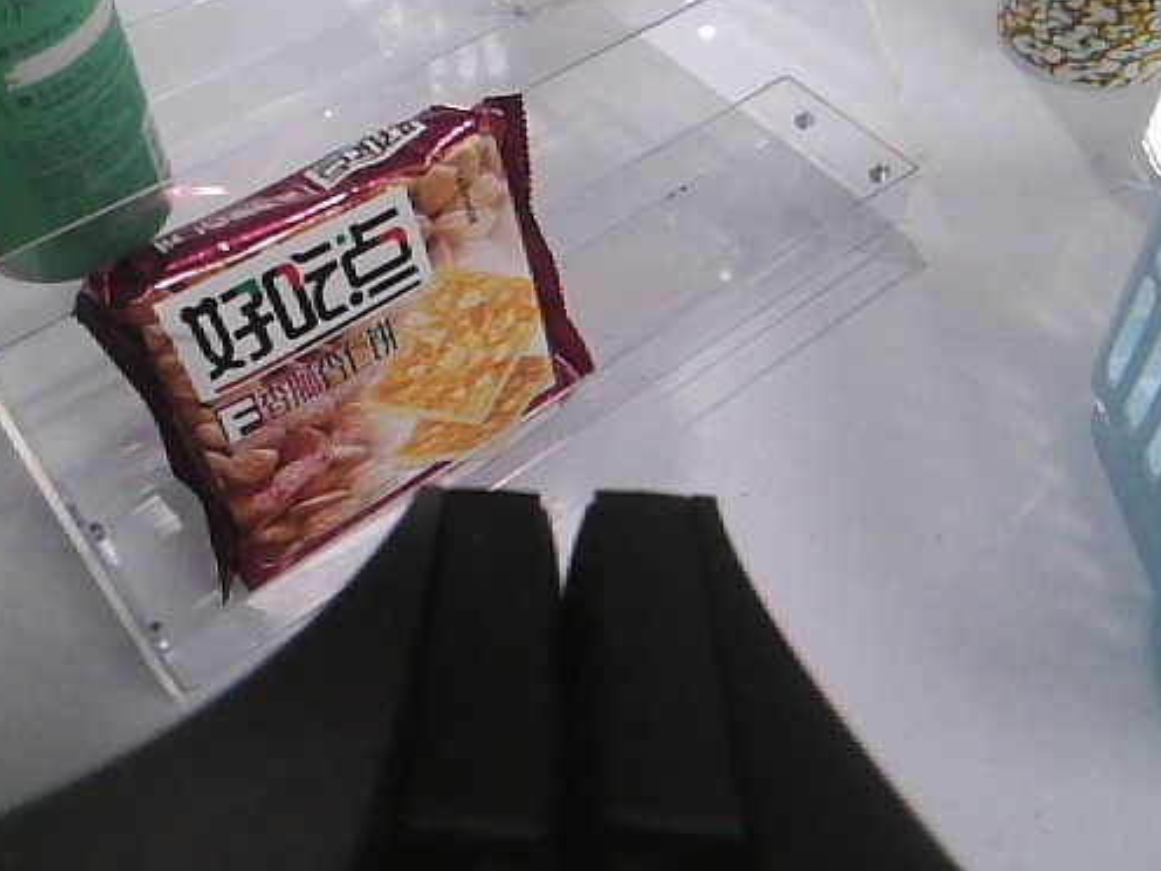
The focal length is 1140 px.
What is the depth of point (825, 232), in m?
0.50
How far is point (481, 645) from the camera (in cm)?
8.8
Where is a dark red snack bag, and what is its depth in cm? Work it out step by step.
Location: (328, 340)
Opposite edges: (163, 437), (538, 229)
Apparent size = √((538 - 163)² + (437 - 229)²) = 429 px
Physical size ≈ 13.6 cm
Distance = focal length · physical size / apparent size = 1140 · 13.6 / 429 = 36.1 cm
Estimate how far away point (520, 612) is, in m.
0.09
